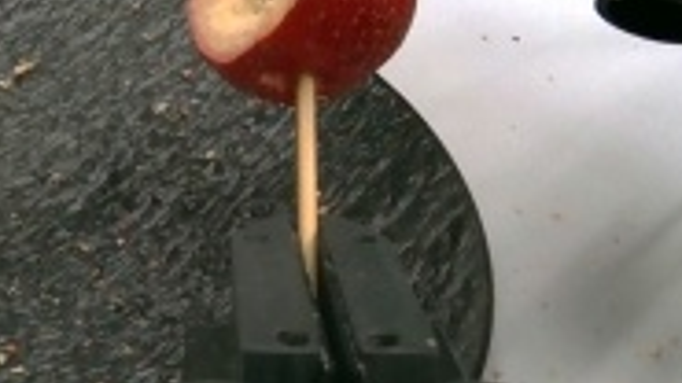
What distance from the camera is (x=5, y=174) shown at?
7.94 inches

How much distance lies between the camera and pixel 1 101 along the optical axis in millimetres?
220

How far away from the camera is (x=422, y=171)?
0.763 feet

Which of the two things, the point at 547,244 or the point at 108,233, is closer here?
the point at 108,233

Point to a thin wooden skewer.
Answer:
[307, 167]

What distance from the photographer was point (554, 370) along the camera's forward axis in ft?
0.722

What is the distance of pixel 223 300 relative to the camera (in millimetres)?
192

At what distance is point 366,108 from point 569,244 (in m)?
0.077

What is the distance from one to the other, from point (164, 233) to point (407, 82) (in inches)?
5.22

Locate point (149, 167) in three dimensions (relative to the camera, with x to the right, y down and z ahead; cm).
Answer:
(-5.4, -0.7, 21.9)

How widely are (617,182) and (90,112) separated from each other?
0.180 metres

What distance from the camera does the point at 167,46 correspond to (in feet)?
0.834

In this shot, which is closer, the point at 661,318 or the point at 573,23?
the point at 661,318

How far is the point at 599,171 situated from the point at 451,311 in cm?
12.1

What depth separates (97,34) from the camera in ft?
0.816

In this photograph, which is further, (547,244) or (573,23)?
(573,23)

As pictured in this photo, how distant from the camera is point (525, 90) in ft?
1.057

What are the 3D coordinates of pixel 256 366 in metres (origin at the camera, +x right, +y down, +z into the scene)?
(-0.008, 0.017, 0.075)
